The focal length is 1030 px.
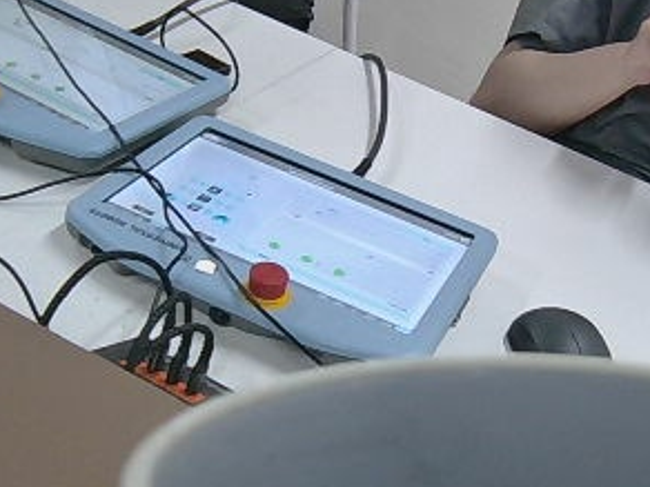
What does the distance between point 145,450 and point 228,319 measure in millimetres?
617

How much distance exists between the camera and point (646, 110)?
1.101 m

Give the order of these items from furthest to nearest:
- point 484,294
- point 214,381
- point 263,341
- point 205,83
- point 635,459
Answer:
point 205,83 > point 484,294 > point 263,341 > point 214,381 > point 635,459

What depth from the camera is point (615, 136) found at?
1.120 meters

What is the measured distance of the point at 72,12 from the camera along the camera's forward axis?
3.467 ft

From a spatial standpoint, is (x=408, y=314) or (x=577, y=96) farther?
(x=577, y=96)

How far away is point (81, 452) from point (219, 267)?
0.276 meters

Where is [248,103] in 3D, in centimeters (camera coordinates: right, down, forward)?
(-7.6, -14.0, 104.7)

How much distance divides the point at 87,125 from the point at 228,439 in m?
0.782

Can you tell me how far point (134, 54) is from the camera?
3.326 feet

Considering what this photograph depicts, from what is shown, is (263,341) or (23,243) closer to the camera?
(263,341)

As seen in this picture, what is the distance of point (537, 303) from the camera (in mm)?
859

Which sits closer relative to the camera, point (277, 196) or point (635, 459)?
point (635, 459)

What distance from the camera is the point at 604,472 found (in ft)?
0.492

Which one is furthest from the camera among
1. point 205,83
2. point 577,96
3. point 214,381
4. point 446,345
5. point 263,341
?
point 577,96

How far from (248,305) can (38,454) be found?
0.844 ft

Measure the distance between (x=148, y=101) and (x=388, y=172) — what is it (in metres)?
0.231

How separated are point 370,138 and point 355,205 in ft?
0.591

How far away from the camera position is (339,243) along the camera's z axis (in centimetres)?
82.1

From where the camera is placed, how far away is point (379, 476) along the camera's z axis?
0.151m

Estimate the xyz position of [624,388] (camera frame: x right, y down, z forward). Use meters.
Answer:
(0.044, 0.021, 0.147)

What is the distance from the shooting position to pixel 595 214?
1.003 meters

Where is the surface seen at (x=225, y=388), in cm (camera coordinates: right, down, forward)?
(-6.3, 9.3, 66.5)
